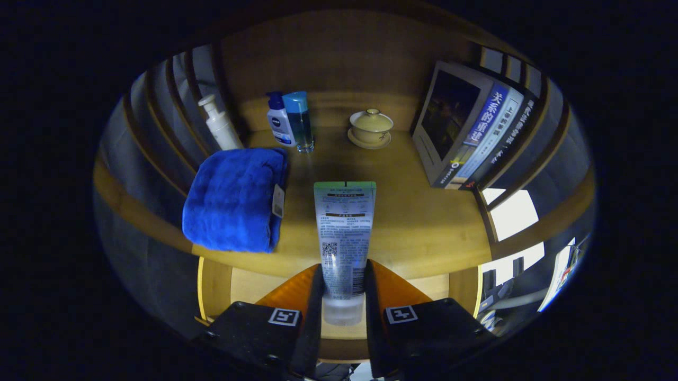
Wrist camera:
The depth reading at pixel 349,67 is 23.5 centimetres.
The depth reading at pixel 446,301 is 6.1 centimetres.
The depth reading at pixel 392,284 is 9.6 centimetres.
